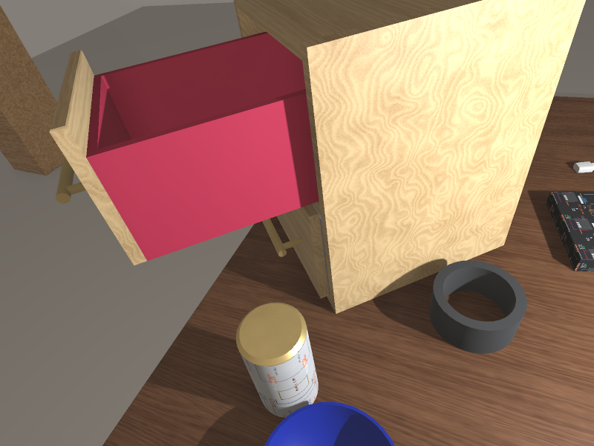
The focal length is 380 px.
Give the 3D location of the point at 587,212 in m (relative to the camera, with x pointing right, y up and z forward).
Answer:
(0.406, 0.015, 0.536)

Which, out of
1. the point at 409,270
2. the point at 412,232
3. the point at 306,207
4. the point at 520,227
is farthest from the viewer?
the point at 520,227

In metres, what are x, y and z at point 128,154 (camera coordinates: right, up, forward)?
(-0.131, 0.053, 0.296)

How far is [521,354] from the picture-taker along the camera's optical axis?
426mm

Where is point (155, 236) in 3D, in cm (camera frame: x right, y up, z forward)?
(-13.0, -1.3, 35.1)

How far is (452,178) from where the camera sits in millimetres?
415

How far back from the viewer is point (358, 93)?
0.31 m

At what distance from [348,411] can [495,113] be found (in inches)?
12.85

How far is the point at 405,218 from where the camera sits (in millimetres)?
429

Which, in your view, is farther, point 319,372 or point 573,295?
point 573,295

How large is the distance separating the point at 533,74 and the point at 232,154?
29.6 centimetres

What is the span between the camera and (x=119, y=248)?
1710 millimetres

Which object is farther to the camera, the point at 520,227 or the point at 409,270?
the point at 520,227

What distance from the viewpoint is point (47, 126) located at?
7.318 ft

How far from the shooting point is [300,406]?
0.39m

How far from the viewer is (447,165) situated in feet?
1.31

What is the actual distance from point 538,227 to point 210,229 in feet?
1.56

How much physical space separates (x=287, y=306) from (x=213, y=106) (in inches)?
10.76

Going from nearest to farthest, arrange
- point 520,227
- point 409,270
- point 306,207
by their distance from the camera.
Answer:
1. point 306,207
2. point 409,270
3. point 520,227

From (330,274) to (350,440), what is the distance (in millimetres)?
169

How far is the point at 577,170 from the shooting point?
2.074ft

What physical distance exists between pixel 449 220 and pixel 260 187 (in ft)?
0.79
